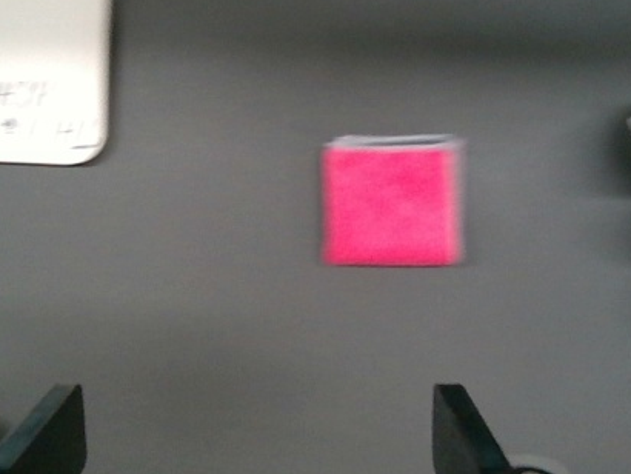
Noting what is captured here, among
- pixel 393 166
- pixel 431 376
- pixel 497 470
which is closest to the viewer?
pixel 497 470

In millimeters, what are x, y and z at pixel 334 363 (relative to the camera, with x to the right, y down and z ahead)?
(18, 123, 593)

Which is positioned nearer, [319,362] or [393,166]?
[393,166]

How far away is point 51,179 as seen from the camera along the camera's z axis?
1.974 ft

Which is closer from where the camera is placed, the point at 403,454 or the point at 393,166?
the point at 393,166

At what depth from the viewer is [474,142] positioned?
562 mm

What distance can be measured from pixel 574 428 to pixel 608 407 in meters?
0.037

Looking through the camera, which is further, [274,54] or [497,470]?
[274,54]

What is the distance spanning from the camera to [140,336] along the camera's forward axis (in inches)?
23.97

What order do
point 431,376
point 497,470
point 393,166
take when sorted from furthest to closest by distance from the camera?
point 431,376 → point 393,166 → point 497,470

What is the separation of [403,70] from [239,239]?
229 millimetres

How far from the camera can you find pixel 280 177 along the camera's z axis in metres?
0.581

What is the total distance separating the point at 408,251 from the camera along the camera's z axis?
55.6cm

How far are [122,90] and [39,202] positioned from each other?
0.147 meters

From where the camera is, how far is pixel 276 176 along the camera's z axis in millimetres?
581

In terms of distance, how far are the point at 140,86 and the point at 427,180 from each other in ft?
0.977

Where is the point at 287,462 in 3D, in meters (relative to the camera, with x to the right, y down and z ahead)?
(-0.029, 0.223, 0.607)

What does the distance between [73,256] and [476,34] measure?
45.7 centimetres

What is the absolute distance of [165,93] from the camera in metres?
0.583

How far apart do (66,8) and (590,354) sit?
0.614 meters

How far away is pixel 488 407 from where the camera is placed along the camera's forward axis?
58.4cm

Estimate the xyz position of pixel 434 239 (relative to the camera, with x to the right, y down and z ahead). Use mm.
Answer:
(109, 1, 553)

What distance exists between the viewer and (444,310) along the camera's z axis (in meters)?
0.579
